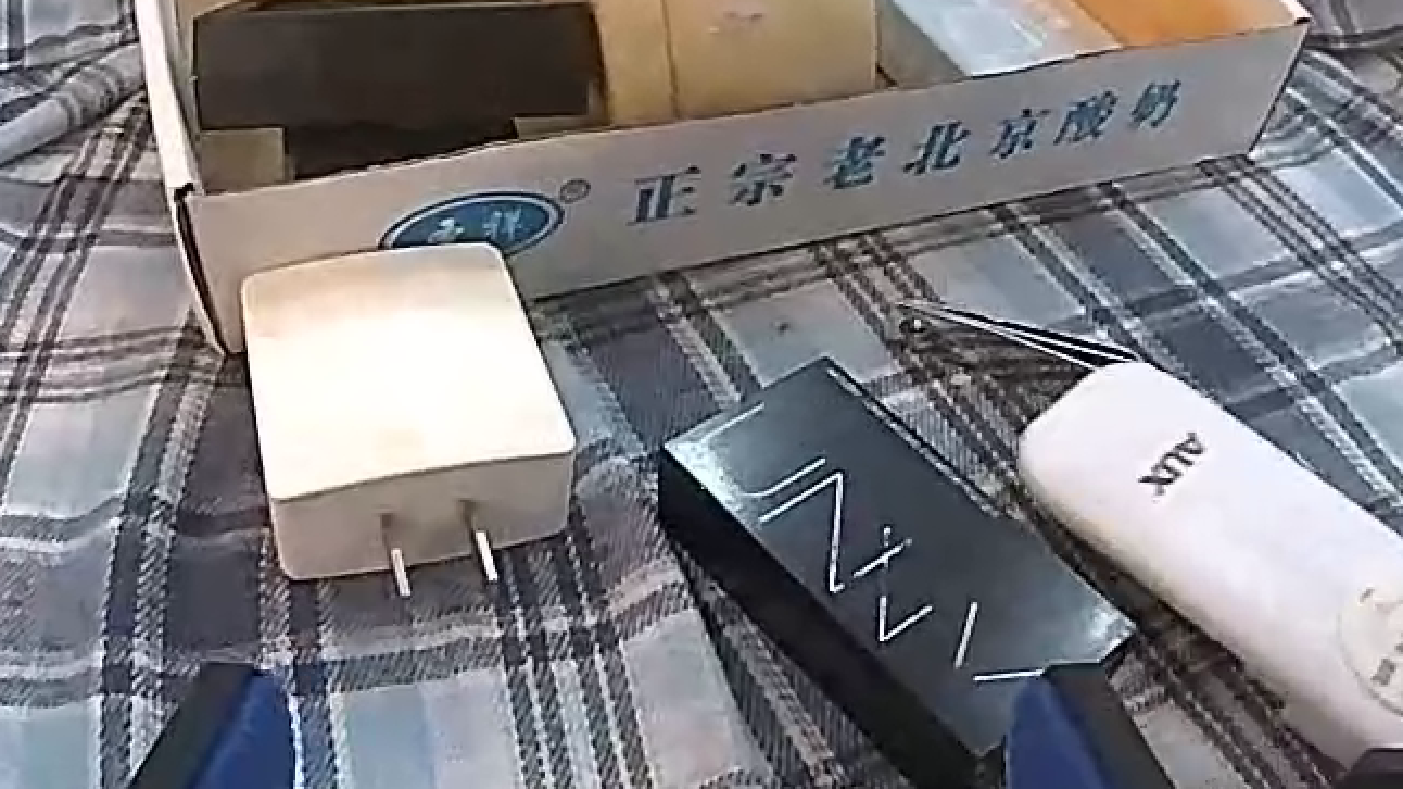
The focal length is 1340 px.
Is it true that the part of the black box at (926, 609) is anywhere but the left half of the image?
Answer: Yes
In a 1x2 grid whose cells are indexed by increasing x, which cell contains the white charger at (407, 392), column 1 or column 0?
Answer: Column 0
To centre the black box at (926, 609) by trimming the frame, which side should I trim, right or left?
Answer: Left
